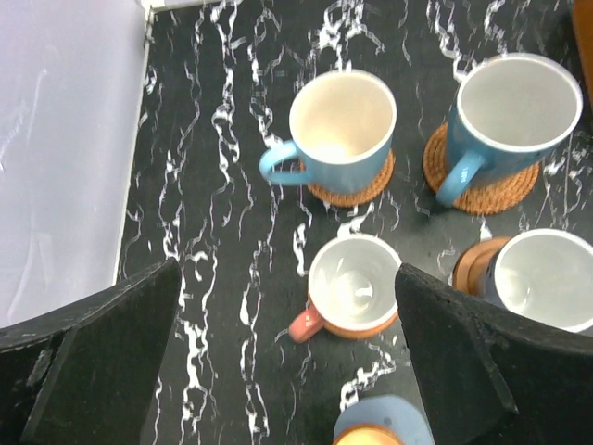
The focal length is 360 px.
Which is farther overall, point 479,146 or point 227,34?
point 227,34

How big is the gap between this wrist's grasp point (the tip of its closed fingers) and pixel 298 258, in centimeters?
22.0

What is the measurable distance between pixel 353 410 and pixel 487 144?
244mm

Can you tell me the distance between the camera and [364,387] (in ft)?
1.060

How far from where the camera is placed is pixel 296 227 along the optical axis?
379 millimetres

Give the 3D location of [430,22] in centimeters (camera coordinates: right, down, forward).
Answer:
(16.6, -23.9, 42.5)

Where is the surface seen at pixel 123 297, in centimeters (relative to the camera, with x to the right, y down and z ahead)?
(-4.7, 2.0, 10.2)

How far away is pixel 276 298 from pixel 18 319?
0.758ft

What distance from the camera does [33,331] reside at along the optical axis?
0.076 m

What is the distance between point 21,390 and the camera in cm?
6.3

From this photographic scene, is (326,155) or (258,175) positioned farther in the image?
(258,175)

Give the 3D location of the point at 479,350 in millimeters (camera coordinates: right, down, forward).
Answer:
(43, 29, 82)

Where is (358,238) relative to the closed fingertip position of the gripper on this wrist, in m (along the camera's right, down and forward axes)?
(0.052, -0.009, 0.120)

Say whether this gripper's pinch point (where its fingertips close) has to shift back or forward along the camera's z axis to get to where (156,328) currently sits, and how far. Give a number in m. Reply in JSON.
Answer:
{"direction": "back", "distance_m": 0.025}

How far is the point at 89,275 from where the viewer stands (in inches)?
15.43

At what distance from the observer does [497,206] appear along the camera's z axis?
0.344 m

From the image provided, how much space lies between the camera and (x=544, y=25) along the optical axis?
39.8 cm

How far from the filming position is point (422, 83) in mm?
403

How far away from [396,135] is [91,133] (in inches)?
13.55

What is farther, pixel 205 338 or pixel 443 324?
pixel 205 338

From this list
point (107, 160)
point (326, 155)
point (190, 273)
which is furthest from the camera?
point (107, 160)

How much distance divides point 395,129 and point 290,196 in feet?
0.441

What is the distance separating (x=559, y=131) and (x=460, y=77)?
168 mm

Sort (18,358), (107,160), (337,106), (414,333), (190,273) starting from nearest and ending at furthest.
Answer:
1. (18,358)
2. (414,333)
3. (337,106)
4. (190,273)
5. (107,160)

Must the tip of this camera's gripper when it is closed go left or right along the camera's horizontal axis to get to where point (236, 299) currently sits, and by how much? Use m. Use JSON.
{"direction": "left", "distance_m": 0.052}

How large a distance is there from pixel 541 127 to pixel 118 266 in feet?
1.390

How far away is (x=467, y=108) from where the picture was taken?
0.299 m
